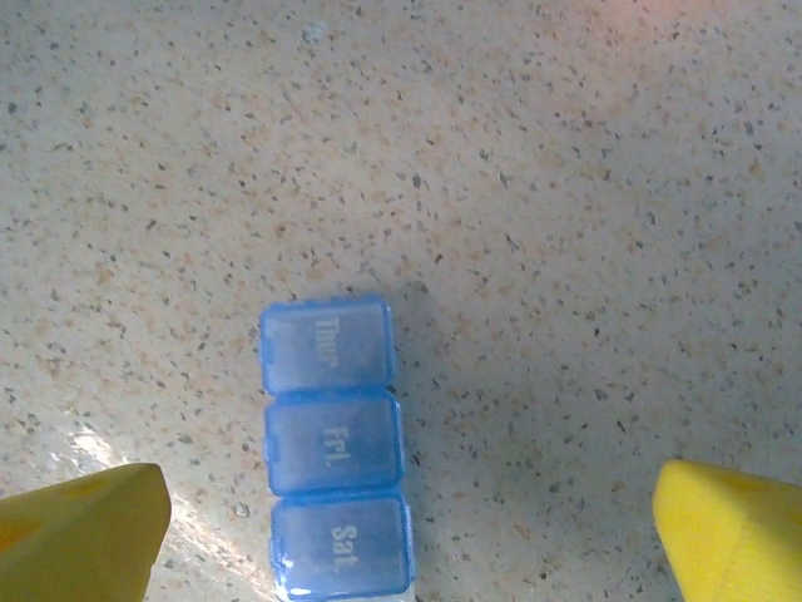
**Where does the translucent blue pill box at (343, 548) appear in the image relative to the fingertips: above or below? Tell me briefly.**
The translucent blue pill box at (343, 548) appears below the fingertips in the image.

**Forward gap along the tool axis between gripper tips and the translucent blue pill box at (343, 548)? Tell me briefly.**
Looks like 2.5 cm.

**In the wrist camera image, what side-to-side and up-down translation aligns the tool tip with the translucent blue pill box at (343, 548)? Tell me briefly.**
1.8 cm to the left and 5.1 cm down, roughly.

